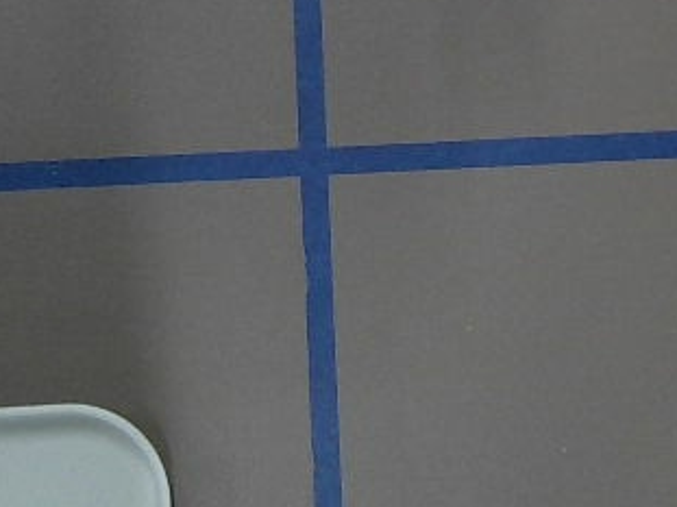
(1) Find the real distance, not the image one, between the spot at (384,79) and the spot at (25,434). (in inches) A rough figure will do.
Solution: Somewhere around 7in.
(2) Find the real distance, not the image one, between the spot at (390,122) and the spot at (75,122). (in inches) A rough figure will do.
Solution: Somewhere around 4in.
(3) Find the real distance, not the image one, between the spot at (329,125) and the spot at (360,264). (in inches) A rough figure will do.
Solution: Somewhere around 2in.
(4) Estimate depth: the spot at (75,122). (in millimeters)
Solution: 353mm.
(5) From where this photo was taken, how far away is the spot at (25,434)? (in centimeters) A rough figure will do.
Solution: Estimated at 35cm.
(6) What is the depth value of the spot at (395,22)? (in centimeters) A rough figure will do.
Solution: Roughly 36cm.
